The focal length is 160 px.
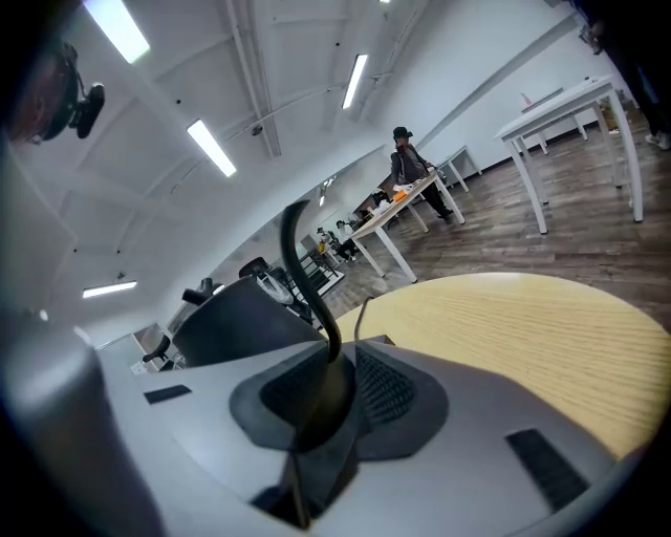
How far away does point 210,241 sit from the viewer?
3.076 m

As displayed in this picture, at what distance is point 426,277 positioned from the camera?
1.439 metres

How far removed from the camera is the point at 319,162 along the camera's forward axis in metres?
3.443

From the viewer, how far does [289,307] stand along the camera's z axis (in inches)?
57.44

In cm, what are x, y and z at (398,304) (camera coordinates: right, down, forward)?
(10.5, 6.8, 25.0)

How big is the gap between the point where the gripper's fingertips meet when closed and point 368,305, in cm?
22.3

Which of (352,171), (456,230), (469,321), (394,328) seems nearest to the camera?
(469,321)

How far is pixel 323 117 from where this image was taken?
2.939 m

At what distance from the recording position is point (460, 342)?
122mm

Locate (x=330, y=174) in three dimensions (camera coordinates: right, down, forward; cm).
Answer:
(-12.7, -215.6, 349.8)

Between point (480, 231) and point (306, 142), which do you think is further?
point (306, 142)

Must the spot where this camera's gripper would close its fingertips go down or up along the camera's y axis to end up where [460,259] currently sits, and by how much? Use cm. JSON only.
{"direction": "up", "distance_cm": 9.6}

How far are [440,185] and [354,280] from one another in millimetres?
2008

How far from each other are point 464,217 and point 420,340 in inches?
94.34

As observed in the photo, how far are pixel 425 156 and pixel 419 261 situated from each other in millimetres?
3197

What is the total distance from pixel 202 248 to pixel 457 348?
4.380 m

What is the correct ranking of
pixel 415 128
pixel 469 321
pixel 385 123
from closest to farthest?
pixel 469 321
pixel 415 128
pixel 385 123

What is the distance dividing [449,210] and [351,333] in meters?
2.808

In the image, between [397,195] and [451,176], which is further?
[451,176]

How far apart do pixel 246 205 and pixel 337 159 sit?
2.420 m

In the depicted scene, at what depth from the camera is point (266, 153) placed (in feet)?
10.020

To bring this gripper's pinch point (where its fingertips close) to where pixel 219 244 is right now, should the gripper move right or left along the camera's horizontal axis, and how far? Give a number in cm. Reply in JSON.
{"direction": "left", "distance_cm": 265.6}

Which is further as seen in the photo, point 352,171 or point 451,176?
point 352,171

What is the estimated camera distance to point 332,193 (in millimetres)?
5030

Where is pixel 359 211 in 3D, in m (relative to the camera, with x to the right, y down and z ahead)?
(0.791, -1.824, 5.246)

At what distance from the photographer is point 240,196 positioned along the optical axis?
3.163m

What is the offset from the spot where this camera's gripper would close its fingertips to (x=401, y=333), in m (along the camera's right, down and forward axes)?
(0.095, 0.040, 0.089)
